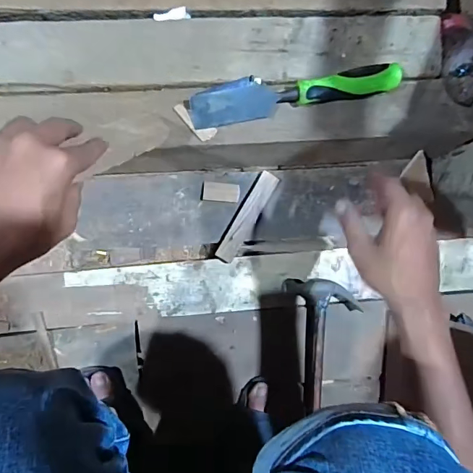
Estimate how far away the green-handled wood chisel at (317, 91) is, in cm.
50.5
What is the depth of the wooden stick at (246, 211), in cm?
64.1
